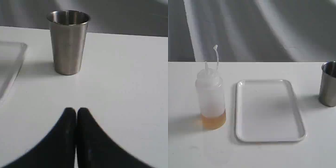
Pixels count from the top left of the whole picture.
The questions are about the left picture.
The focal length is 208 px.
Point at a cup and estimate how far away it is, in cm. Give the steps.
Location: (67, 44)
Endpoints: (67, 10), (77, 73)
Span in pixels = sqrt((77 - 67)^2 + (73 - 10)^2) = 64 px
True span ≈ 13.8 cm
Depth = focal length * true span / span in pixels = 208 * 13.8 / 64 = 44.9 cm
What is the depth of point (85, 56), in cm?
54.7
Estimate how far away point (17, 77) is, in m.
0.45
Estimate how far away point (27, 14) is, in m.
0.96
